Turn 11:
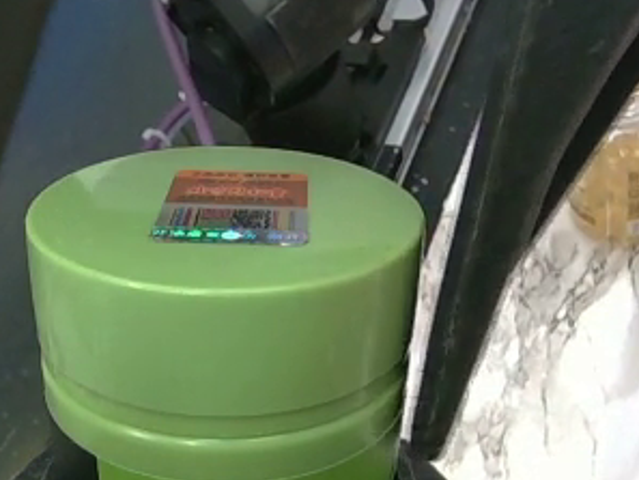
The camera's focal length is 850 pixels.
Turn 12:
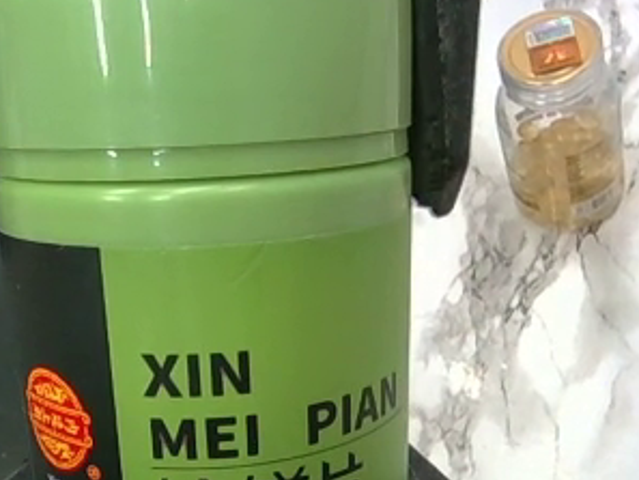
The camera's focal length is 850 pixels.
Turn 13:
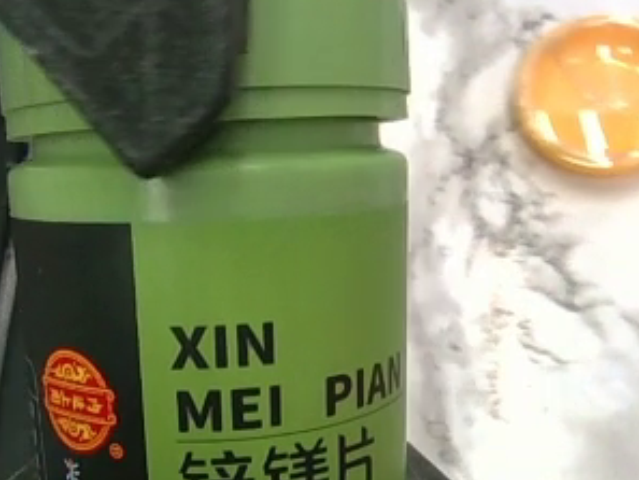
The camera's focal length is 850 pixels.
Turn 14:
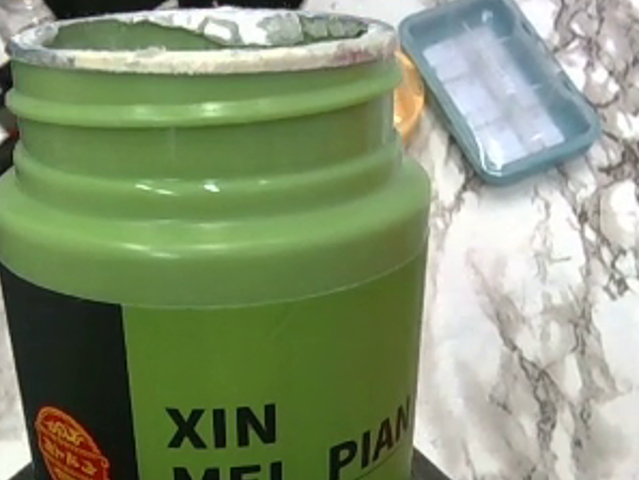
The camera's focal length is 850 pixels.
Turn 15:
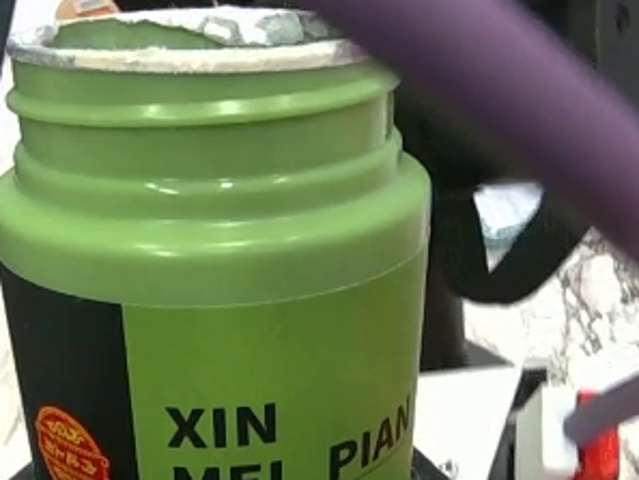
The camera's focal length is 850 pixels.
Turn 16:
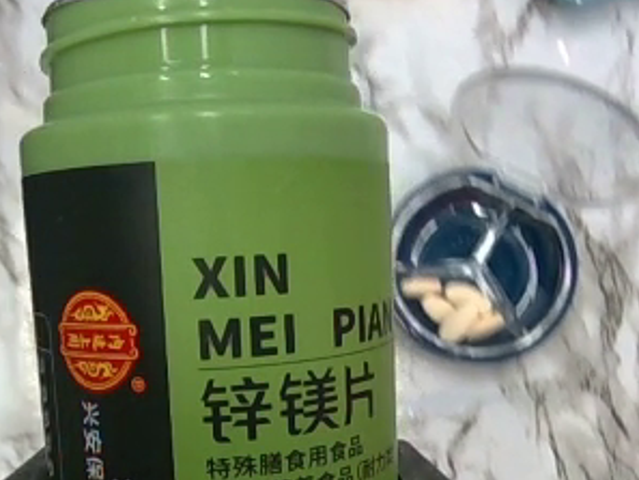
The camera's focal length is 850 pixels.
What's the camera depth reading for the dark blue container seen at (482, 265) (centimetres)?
approx. 33.2 centimetres
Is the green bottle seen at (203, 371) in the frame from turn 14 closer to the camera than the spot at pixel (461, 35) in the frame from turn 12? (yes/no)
yes
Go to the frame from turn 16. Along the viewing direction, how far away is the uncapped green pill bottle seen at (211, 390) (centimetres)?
approx. 9.3 centimetres
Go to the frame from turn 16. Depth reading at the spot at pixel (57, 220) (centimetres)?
approx. 9.9 centimetres
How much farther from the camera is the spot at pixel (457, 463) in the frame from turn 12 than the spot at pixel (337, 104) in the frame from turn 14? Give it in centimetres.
28.1 centimetres
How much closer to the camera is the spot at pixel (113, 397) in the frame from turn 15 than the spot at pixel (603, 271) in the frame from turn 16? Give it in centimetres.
26.2 centimetres
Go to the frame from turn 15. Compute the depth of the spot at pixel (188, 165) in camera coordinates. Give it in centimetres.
approx. 7.5 centimetres
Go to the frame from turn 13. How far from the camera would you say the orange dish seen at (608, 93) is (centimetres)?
approx. 38.0 centimetres
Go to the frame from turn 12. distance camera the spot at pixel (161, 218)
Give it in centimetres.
approx. 7.9 centimetres
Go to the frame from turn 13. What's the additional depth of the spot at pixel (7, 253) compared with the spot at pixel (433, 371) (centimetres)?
approx. 5.4 centimetres
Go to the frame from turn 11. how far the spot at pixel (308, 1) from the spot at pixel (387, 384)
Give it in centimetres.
approx. 30.4 centimetres
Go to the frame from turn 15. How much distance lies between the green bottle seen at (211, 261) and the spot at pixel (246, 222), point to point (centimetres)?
approx. 0.5 centimetres
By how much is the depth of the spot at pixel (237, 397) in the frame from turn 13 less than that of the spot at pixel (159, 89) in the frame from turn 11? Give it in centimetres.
48.0 centimetres
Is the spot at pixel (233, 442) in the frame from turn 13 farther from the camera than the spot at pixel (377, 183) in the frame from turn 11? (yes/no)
no
